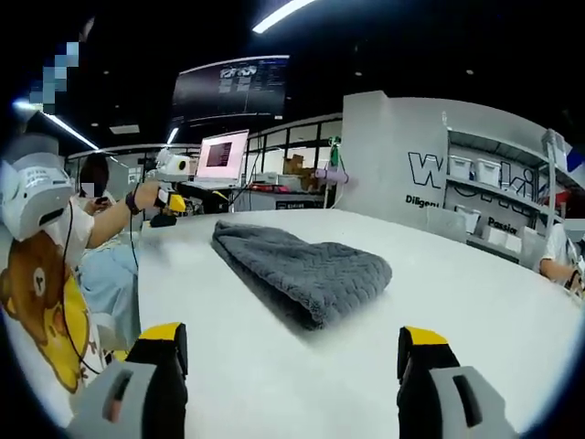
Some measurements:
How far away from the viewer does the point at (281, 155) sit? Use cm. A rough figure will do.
Around 459 cm.
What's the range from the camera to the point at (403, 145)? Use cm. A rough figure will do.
I'd estimate 213 cm.
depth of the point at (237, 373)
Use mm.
Around 130 mm.
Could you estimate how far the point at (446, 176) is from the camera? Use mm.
About 1454 mm.
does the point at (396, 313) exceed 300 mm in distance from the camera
nope
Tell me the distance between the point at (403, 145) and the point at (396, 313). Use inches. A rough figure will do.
About 106 in apart.
